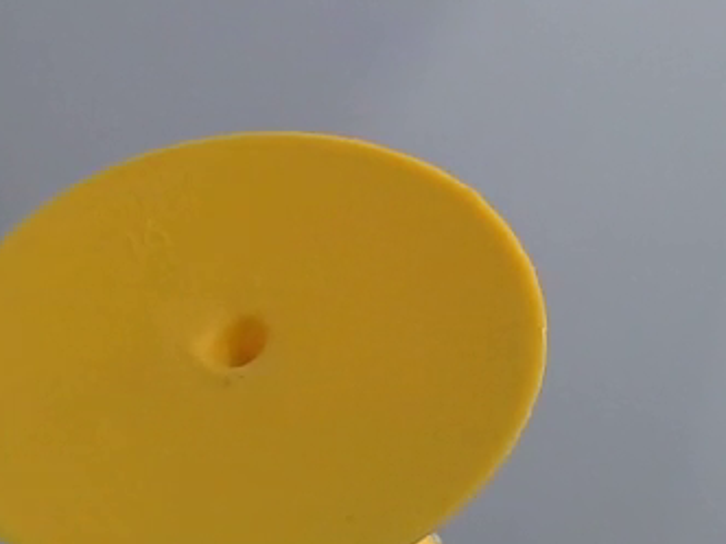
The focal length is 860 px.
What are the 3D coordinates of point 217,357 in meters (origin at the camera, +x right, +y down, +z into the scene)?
(-0.018, 0.010, 0.103)

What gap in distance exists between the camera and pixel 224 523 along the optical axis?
0.283 feet

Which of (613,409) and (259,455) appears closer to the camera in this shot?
(259,455)

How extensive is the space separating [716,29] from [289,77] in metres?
0.340

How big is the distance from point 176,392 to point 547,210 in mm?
627

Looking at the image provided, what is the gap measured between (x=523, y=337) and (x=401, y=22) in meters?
0.628

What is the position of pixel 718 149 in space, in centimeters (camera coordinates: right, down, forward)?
(28.4, -9.6, 71.1)

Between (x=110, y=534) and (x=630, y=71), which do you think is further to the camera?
(x=630, y=71)

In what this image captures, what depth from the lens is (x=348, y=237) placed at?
11.2 centimetres

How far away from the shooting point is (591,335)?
27.51 inches

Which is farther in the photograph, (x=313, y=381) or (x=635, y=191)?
(x=635, y=191)

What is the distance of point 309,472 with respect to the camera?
0.090m

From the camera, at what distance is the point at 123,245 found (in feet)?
0.367

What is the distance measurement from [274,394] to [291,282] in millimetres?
16

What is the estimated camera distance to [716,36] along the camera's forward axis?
71.2cm

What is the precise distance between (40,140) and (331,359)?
638 millimetres

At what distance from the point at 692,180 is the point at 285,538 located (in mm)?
687

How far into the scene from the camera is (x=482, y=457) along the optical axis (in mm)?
90

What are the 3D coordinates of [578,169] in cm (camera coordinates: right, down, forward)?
(17.1, -8.0, 70.2)

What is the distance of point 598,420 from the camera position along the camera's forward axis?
0.697 meters

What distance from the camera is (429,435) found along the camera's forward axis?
0.092 m
